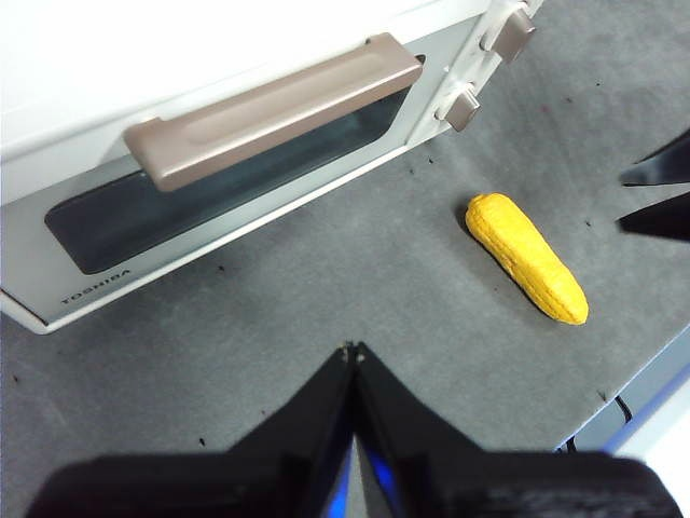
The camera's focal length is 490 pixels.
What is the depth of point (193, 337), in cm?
34.8
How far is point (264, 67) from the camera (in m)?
0.204
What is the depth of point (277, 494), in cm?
5.3
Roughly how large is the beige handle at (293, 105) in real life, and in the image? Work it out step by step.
Physical size ≈ 13.2 cm
Endpoints: (139, 163), (416, 60)
Size in pixels = √((416 - 139)² + (163 - 60)²) = 296 px
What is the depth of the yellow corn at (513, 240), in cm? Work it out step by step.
Physical size ≈ 13.6 cm
Endpoints: (474, 197), (585, 319)
Size in pixels = √((585 - 474)² + (319 - 197)²) = 165 px
Distance = focal length × physical size / size in pixels = 490 × 13.6 / 165 = 40.4 cm
